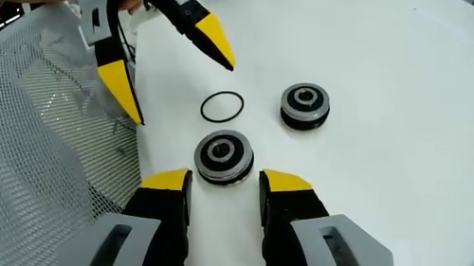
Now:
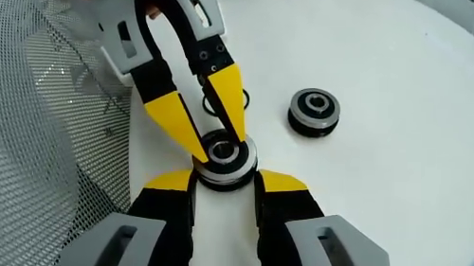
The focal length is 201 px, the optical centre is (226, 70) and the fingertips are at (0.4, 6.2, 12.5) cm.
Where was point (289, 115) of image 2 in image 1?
[281, 111]
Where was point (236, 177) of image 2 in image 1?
[233, 173]
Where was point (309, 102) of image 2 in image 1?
[298, 97]
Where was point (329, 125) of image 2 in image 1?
[321, 116]
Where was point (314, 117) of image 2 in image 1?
[304, 111]
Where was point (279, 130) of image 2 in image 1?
[272, 125]
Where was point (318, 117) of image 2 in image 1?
[308, 110]
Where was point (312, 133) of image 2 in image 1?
[304, 125]
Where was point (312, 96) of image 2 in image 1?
[300, 91]
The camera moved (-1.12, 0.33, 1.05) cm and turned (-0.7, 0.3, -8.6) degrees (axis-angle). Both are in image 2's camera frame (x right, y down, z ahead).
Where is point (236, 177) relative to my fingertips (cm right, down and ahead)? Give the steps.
Match in image 1: (233, 173)
Lens distortion: significant, but it mostly cancels in the depth
Without the rotation = (233, 173) rotated by (0.7, -0.3, 8.6) degrees = (217, 170)
Shift in x = 217 - 236 = -19 px
Pixels from centre = 217 - 226 = -9 px
Depth = (focal length * move right - pixels from centre * move ahead) / shift = (201 * (-1.12) - (-9) * 1.05) / (-19) = (-225.12 - (-9.45)) / (-19) = -215.67 / (-19) = 11.4 cm
Right of the camera ~ 0.7 cm
Down from the camera ~ 6.8 cm
Offset = (right, down, depth) - fingertips = (0.7, 6.8, 11.4) - (0.4, 6.2, 12.5) = (0.3, 0.6, -1.1) cm
Between the fingers? yes
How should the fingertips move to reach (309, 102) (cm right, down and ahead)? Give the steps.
Match in image 1: (298, 97)
Lens distortion: too large to triangulate
Depth ~ 14.5 cm
Right of the camera ~ 6.5 cm
Down from the camera ~ 2.5 cm
Offset = (right, down, depth) - fingertips = (6.5, 2.5, 14.5) - (0.4, 6.2, 12.5) = (6.1, -3.7, 2.0) cm
Between the fingers? no
